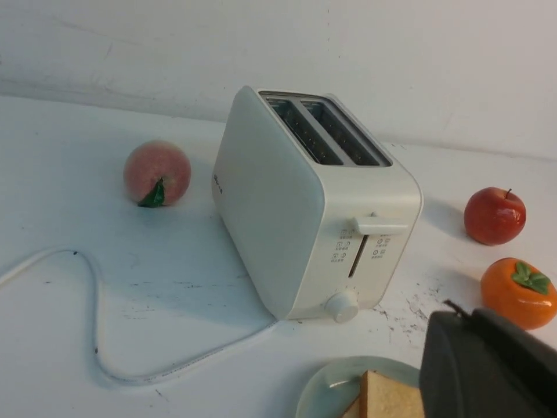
- depth at the plate at (328, 389) (centimetres): 46.0
- lens-to-surface at (430, 139) distance (centimetres): 100.1
- the surface at (0, 226) camera range (centimetres): 51.5
- estimated depth of the surface at (203, 133) (centimetres): 80.1
- the surface at (11, 68) camera range (centimetres): 71.3
